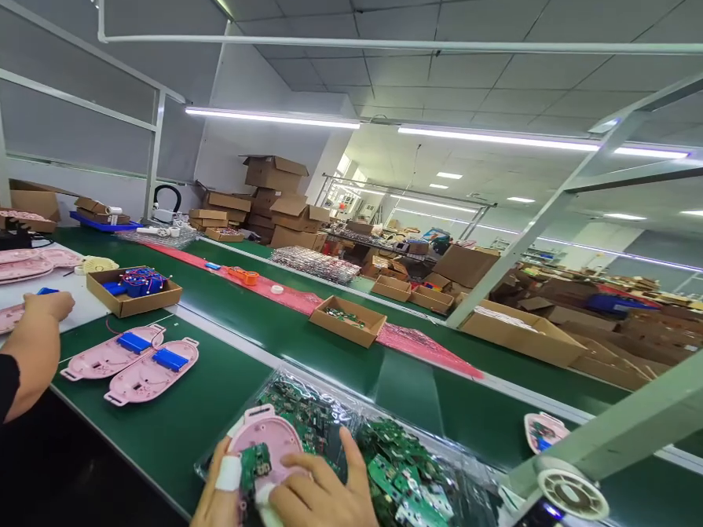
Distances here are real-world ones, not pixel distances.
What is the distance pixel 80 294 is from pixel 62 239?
39.87 inches

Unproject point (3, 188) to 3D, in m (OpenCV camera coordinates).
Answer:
(-1.479, -0.439, 0.655)

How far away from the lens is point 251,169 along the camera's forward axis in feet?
9.14

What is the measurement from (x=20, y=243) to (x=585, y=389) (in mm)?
2538

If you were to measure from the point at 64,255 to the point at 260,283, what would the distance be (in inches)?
29.18

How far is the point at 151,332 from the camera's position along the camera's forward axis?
0.48 metres

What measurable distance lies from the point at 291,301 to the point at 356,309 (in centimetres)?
25.0

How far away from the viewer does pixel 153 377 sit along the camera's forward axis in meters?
0.40

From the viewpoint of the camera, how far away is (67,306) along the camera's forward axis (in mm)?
364

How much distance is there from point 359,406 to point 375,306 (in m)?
0.89

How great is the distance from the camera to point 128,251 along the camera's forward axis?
1170 mm

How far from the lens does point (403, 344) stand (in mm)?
934

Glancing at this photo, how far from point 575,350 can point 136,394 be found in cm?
154.5

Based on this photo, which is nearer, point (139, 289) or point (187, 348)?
point (187, 348)

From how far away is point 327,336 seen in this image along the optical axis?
2.785 ft

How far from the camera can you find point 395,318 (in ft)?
4.67

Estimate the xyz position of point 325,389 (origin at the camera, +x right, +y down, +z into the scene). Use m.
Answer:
(-0.059, 0.362, 0.557)

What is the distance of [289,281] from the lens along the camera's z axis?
4.924 ft

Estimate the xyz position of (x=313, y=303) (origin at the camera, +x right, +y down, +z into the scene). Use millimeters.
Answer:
(-147, 204, 958)
